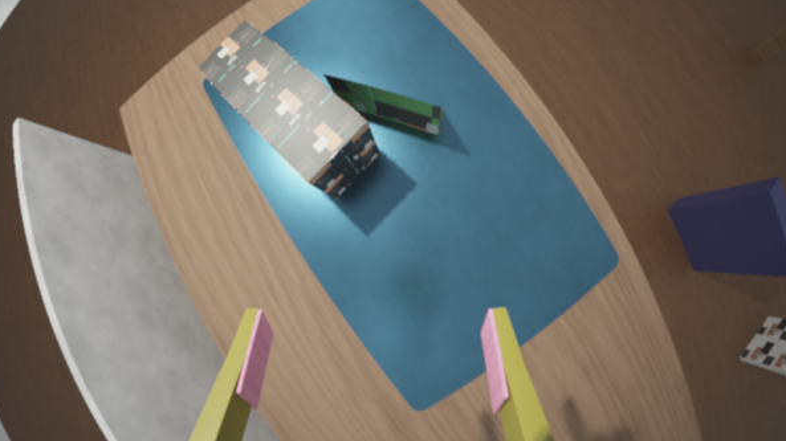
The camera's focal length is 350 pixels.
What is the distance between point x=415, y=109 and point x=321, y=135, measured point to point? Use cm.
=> 11.8
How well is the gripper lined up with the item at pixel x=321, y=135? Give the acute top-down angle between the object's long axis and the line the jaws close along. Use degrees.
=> 45
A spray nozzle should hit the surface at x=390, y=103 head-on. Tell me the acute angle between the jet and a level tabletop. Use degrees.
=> 0
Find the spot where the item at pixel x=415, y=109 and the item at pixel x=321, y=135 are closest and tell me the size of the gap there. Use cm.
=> 1.2
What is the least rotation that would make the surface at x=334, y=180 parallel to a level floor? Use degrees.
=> 90
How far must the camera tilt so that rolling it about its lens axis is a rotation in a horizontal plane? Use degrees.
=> 5
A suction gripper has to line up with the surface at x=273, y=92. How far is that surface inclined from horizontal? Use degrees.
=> 0
